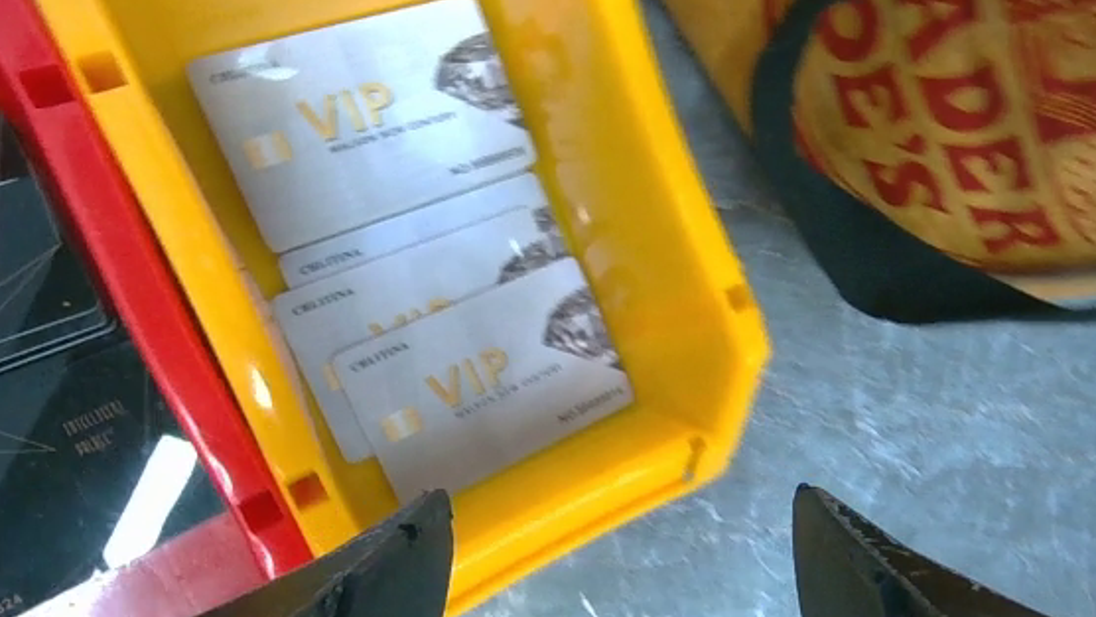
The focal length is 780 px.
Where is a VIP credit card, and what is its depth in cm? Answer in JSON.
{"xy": [357, 123], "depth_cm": 22.5}
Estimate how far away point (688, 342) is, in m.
0.218
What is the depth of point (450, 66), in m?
0.234
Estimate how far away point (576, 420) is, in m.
0.260
